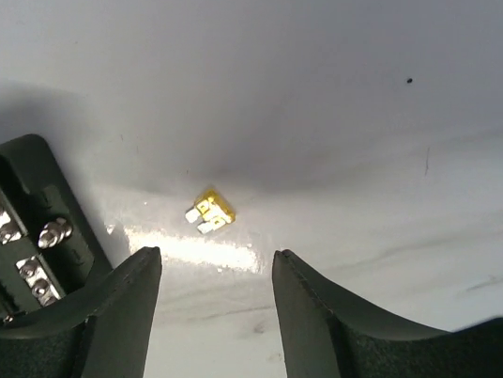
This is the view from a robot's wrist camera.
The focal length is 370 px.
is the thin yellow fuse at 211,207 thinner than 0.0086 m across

no

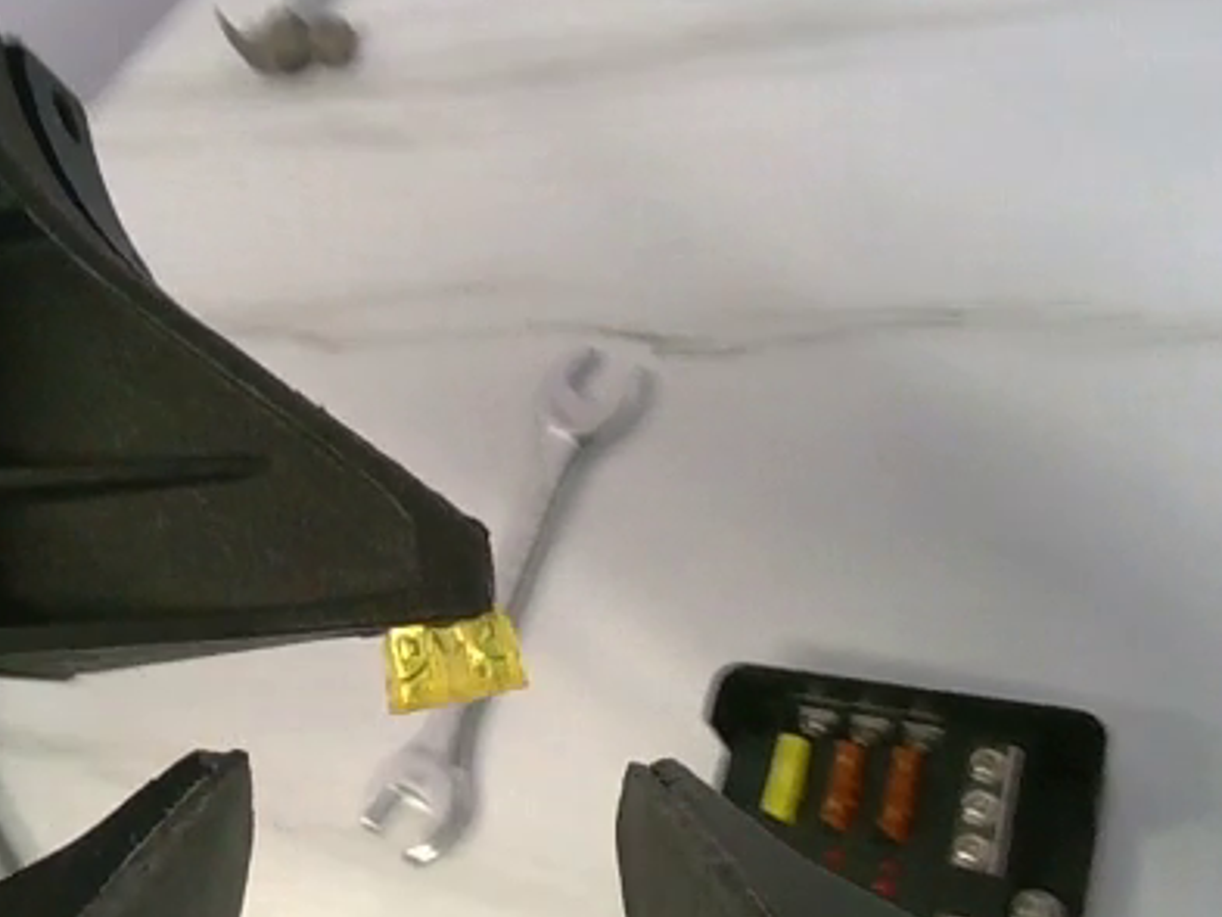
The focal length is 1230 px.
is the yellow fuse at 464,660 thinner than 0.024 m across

yes

